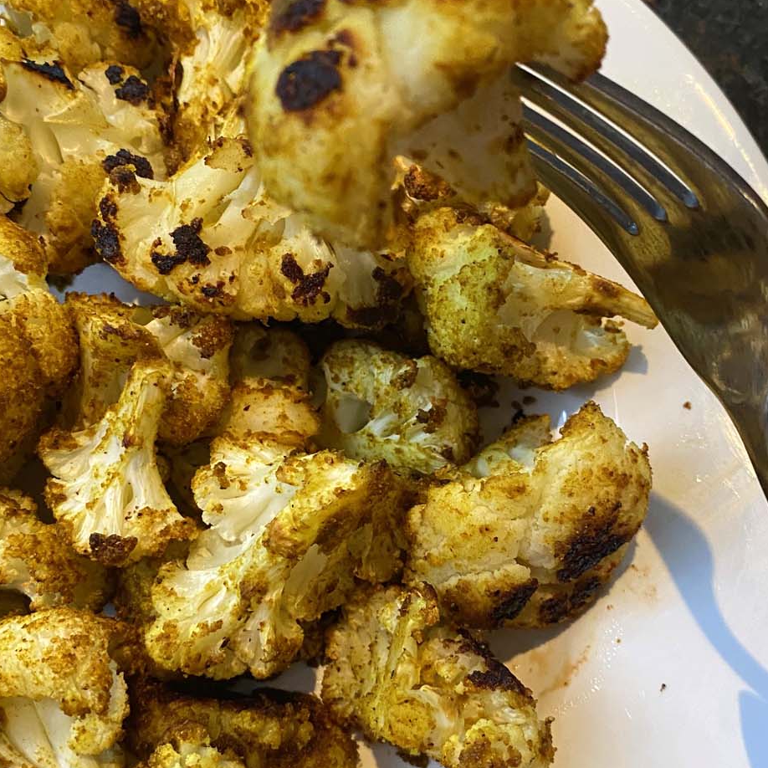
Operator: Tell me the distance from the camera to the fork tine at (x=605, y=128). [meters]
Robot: 0.197 meters, roughly.
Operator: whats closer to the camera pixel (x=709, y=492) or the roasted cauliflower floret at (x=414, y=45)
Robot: the roasted cauliflower floret at (x=414, y=45)
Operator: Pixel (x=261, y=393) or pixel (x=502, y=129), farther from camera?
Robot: Probably pixel (x=261, y=393).
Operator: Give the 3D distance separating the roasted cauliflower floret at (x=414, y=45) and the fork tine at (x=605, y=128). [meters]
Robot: roughly 0.053 meters
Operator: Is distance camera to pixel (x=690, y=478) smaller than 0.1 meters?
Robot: No.
